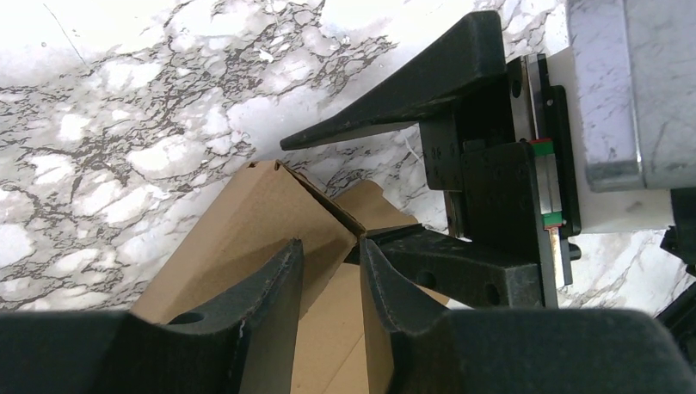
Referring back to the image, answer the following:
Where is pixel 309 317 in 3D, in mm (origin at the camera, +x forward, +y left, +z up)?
(256, 27, -83)

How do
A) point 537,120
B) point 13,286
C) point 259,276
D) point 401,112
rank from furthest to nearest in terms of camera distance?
point 13,286, point 401,112, point 537,120, point 259,276

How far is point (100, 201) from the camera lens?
0.20 metres

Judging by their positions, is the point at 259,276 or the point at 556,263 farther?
the point at 556,263

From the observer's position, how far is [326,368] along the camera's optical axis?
10.48 inches

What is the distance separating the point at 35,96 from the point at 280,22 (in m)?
0.14

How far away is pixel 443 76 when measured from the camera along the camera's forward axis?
13.2cm

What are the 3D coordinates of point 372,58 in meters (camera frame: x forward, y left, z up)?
(0.254, -0.017, 0.095)

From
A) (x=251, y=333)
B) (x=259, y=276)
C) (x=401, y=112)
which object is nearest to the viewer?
(x=251, y=333)

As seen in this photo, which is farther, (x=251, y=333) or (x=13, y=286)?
(x=13, y=286)

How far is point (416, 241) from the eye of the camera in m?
0.17

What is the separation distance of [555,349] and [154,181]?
0.22 meters

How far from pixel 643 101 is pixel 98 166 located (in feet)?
0.76

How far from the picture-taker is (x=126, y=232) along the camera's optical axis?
209 mm

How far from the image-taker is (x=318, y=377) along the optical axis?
0.27 meters

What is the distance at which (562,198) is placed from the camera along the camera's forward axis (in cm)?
12.3

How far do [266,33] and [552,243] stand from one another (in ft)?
0.64

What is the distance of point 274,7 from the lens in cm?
22.7

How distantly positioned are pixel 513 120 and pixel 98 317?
135mm

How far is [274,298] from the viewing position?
0.09m

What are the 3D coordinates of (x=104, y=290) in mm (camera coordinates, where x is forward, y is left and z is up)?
(208, 137, -53)

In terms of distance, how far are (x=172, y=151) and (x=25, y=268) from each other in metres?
0.10
